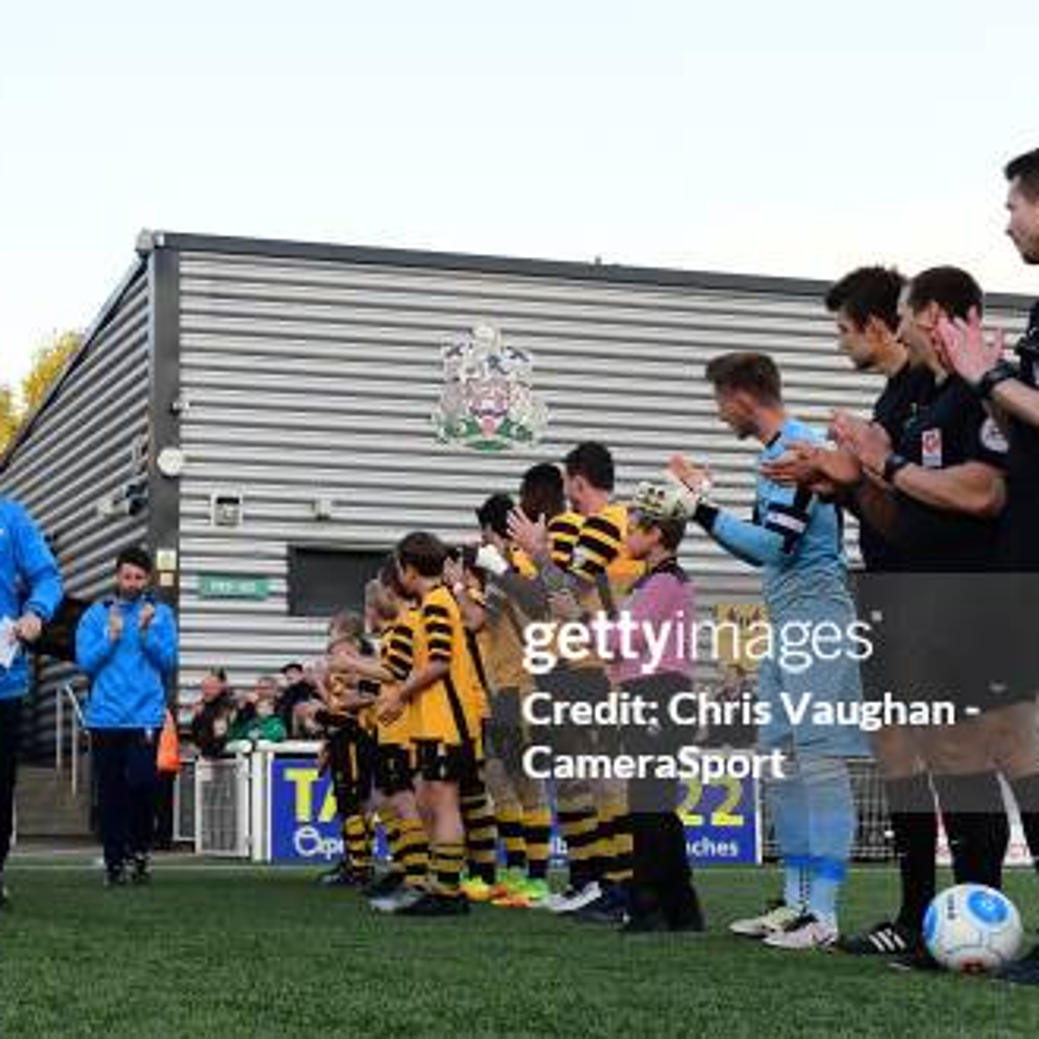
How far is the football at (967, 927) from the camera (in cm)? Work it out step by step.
Edges: (922, 927), (1024, 928)
Real size ≈ 30.8 cm
Size in pixels = √((1024 - 922)² + (928 - 927)²) = 102 px
Focal length ≈ 1830 px
Depth = focal length · real size / size in pixels = 1830 · 30.8 / 102 = 552.6 cm
